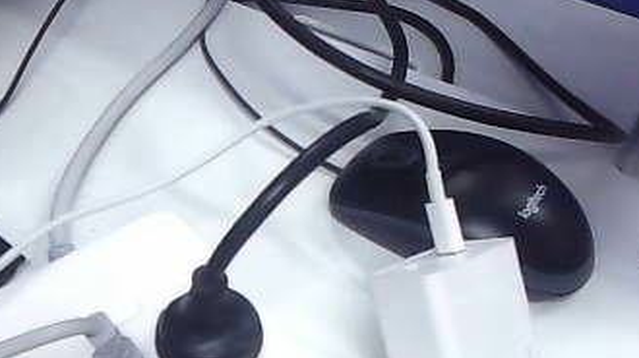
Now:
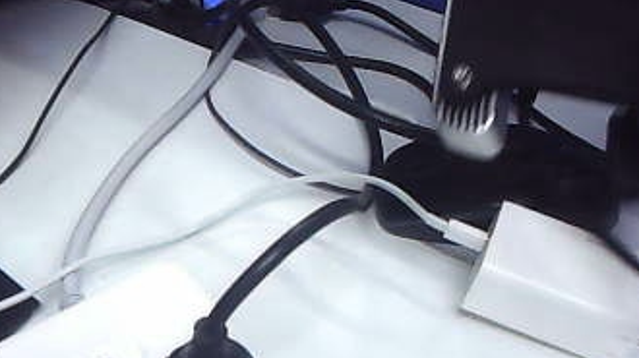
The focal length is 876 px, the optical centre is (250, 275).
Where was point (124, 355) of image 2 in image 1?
[118, 308]
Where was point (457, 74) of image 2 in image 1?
moved
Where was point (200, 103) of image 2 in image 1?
[194, 46]
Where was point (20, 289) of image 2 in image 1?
[5, 243]
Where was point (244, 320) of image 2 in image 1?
[244, 268]
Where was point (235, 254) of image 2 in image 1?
[232, 203]
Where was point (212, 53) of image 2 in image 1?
out of view
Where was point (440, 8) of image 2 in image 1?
out of view
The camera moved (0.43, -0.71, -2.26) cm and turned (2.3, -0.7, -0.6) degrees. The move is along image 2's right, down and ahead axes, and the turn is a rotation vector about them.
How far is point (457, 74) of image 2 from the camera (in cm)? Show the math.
Match in image 1: it moved, so can't triangulate
Depth by eye ≈ 29.4 cm
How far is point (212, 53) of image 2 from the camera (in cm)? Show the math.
Match in image 1: out of view, so can't triangulate
Depth by eye ≈ 52.9 cm
